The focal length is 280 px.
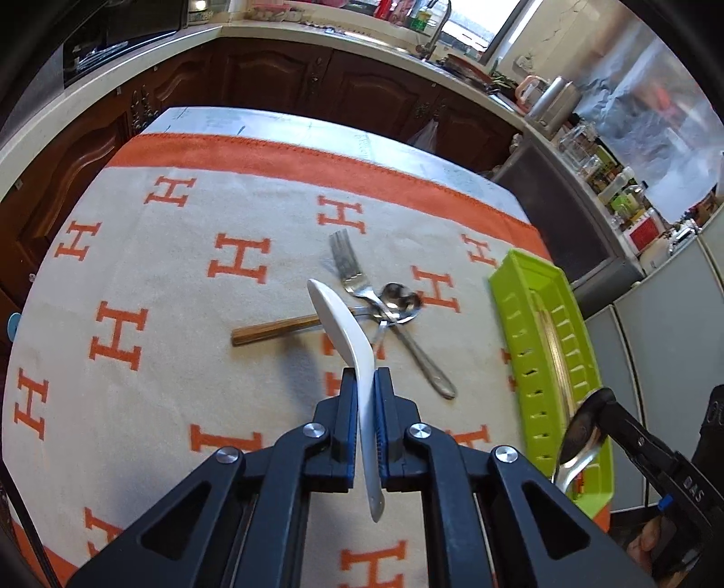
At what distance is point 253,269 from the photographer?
198mm

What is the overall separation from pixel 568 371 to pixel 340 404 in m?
0.31

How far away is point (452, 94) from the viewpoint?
0.68 meters

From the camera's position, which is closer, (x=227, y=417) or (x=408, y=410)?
(x=408, y=410)

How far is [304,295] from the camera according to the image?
20.3cm

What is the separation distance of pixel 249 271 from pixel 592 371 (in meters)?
0.37

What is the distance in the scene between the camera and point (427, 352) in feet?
0.71

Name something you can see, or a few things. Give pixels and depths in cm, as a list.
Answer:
- white ceramic spoon [340, 326]: 12.7 cm
- H-patterned cloth [181, 317]: 16.2 cm
- fork [346, 265]: 22.7 cm
- wood-handled utensil [272, 329]: 17.4 cm

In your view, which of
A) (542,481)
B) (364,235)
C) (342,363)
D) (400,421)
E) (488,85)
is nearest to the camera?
(542,481)

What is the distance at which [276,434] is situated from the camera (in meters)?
0.15

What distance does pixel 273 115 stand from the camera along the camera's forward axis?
330 millimetres

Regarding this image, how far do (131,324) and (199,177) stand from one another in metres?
0.16

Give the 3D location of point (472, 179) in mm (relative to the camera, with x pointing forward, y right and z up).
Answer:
(434, 202, 230)

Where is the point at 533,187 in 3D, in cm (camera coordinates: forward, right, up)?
(74.7, 58.6, 40.7)

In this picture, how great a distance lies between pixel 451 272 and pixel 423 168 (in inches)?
8.06

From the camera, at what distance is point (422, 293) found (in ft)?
0.80

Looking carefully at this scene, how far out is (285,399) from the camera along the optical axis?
16.3cm

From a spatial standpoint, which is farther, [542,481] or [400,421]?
[400,421]
